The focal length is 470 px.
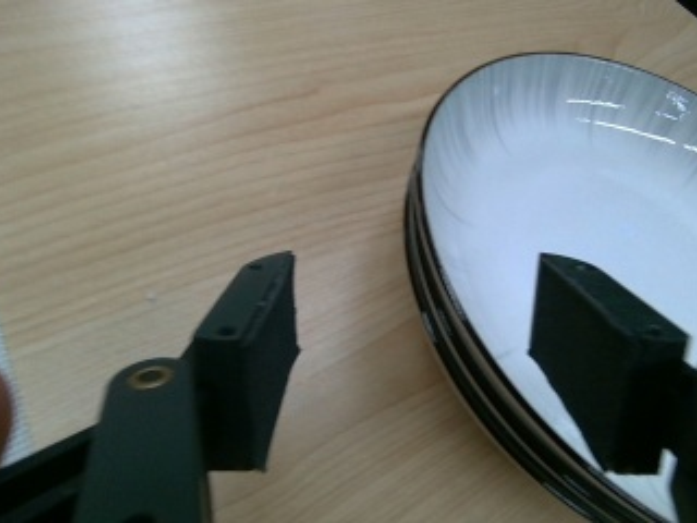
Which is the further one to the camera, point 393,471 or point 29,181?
point 29,181

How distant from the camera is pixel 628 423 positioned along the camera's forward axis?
70 mm

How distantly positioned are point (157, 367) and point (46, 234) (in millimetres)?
116

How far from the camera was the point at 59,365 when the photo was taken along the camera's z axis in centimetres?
14.0

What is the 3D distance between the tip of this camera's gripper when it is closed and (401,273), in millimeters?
66

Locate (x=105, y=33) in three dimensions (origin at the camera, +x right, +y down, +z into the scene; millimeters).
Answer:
(-107, -101, 214)

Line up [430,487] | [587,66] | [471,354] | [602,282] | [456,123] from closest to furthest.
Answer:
[602,282] → [471,354] → [430,487] → [456,123] → [587,66]

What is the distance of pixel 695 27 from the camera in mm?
343

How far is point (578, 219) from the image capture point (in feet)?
0.631

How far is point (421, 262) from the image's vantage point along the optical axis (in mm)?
129

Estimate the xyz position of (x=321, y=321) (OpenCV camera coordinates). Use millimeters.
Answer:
(-9, 20, 162)

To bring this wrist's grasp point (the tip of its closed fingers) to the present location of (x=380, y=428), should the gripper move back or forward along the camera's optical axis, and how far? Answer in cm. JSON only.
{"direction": "forward", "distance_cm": 3.4}

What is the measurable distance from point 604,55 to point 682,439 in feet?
0.988

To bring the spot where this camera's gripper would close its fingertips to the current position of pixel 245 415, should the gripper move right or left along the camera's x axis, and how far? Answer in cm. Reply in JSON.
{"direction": "left", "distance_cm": 3.2}

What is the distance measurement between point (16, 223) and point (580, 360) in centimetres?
17.2

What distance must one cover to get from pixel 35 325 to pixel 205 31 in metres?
0.155

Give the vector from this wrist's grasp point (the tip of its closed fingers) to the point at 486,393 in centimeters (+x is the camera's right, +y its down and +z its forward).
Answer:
(1.8, 2.5, 0.2)

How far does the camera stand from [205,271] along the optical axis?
0.537 ft

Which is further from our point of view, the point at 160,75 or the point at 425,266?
the point at 160,75

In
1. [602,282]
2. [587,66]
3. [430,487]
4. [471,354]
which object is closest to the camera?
[602,282]

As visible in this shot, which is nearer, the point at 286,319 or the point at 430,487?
the point at 286,319

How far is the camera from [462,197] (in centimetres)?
17.4

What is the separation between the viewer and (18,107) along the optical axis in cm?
18.4

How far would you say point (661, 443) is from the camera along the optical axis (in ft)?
0.232

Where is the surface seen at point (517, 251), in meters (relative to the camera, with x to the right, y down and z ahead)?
(0.065, -0.004, 0.179)

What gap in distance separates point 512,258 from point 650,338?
0.373 ft

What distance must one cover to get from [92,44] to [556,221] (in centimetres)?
21.1
